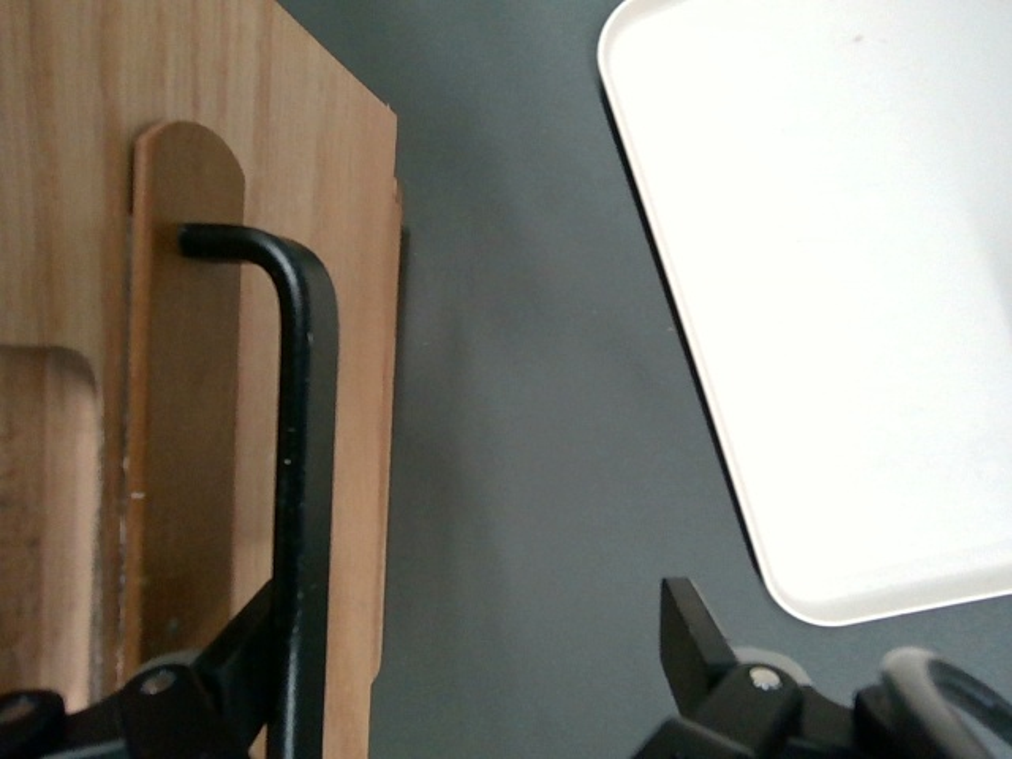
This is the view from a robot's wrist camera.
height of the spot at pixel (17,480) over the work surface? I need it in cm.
29.9cm
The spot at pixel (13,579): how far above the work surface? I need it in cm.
30.1cm
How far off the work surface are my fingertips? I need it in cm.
23.9cm
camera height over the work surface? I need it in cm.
38.3cm
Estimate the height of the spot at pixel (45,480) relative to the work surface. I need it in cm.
29.6cm
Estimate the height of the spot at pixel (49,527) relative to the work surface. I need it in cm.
29.6cm
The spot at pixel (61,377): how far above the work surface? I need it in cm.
29.2cm
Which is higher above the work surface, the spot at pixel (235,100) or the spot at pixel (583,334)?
the spot at pixel (235,100)
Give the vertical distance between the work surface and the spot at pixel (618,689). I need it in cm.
0.0cm
